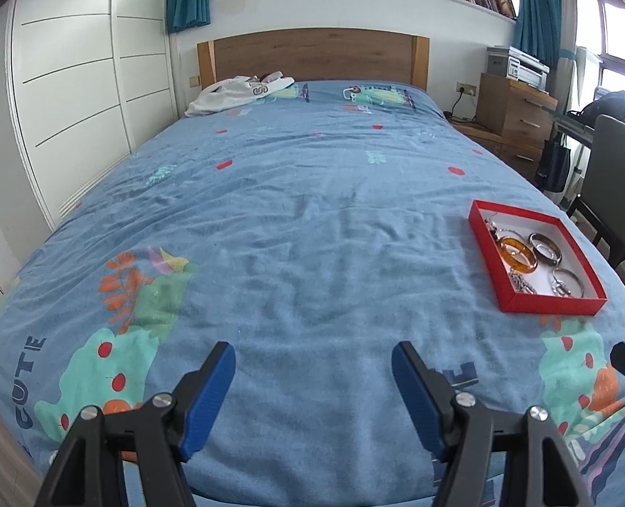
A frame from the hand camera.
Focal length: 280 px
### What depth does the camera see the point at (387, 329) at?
It's roughly 0.257 meters from the lens.

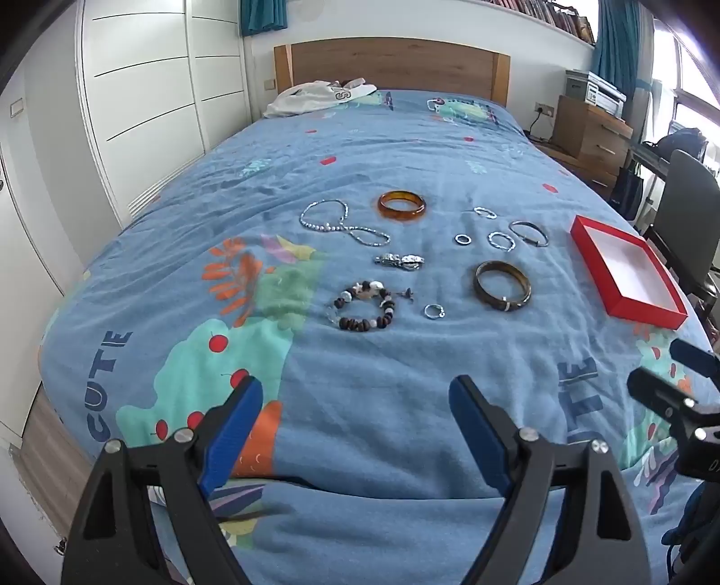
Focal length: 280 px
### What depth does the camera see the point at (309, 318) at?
It's roughly 0.274 meters from the lens.

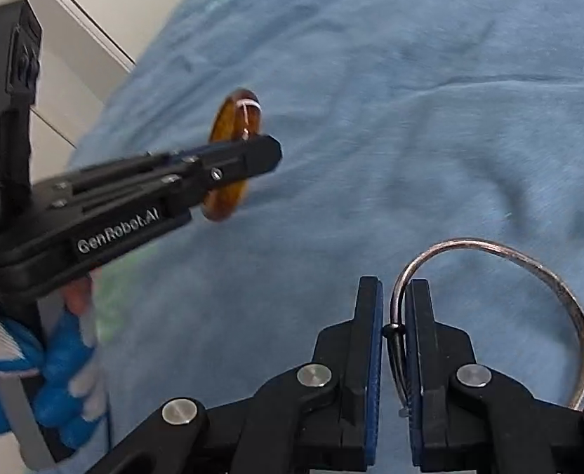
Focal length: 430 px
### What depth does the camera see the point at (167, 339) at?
It's roughly 0.275 meters from the lens.

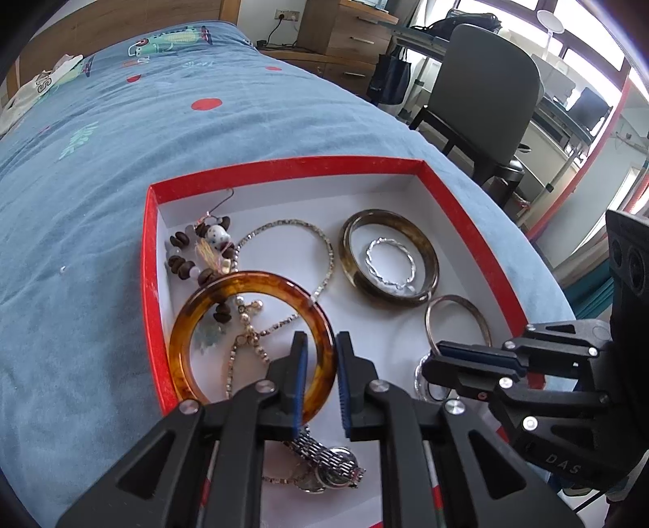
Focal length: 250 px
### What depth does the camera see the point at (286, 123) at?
It's roughly 0.235 meters from the lens.

